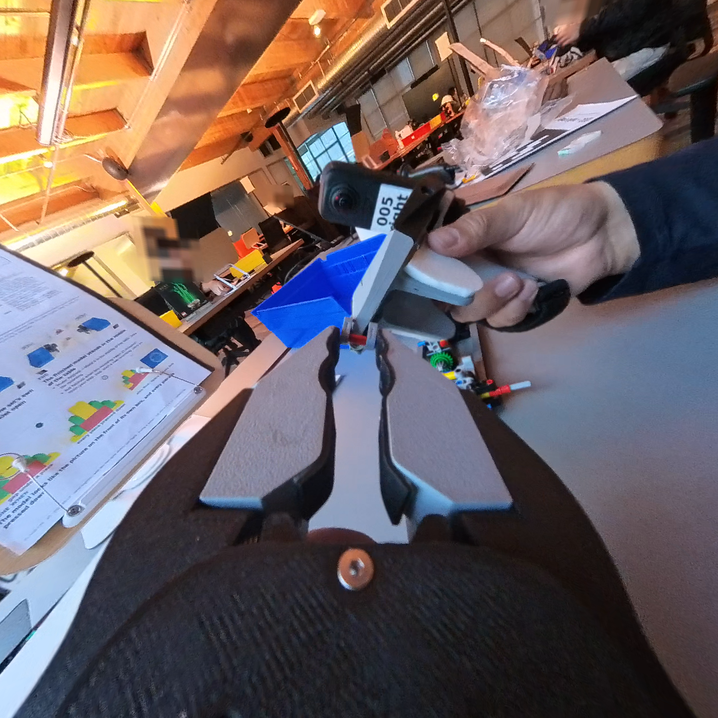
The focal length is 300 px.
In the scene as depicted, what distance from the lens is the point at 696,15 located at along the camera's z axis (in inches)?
71.69

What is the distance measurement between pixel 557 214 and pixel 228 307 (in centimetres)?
198.3

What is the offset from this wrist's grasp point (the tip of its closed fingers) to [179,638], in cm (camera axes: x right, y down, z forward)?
(-2.5, 5.4, -11.0)

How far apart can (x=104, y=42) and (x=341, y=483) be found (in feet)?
19.39

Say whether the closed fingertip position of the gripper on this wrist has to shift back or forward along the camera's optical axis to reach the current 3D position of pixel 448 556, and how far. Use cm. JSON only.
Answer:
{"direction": "back", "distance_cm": 10.1}

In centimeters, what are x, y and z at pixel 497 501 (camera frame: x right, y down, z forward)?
(2.9, 3.0, 6.4)

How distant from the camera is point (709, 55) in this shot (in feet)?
2.25

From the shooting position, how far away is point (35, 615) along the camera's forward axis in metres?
0.36

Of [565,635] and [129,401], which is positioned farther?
[129,401]

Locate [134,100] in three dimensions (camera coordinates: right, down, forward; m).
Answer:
(-3.364, -3.867, 4.505)

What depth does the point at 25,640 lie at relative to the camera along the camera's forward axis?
13.03 inches

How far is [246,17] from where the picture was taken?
10.955 feet

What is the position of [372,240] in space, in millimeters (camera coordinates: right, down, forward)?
(25, -220, 558)

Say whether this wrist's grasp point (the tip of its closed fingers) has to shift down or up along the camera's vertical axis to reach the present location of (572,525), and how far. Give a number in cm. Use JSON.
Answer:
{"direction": "down", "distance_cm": 4.8}

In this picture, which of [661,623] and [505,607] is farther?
[661,623]

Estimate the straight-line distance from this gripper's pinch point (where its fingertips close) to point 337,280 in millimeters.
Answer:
562

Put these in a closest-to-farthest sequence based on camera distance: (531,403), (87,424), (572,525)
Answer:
(572,525), (531,403), (87,424)

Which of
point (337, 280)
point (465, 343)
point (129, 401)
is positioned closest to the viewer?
point (465, 343)

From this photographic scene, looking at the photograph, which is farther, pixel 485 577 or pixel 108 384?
pixel 108 384

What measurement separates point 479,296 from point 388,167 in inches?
154.82

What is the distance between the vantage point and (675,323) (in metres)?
0.23

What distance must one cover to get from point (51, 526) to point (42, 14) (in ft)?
16.80

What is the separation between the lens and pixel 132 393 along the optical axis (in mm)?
436

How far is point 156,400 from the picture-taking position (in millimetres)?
443

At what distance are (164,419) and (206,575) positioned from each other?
449mm

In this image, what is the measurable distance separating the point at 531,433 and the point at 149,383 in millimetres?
500

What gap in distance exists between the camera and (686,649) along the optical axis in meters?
0.12
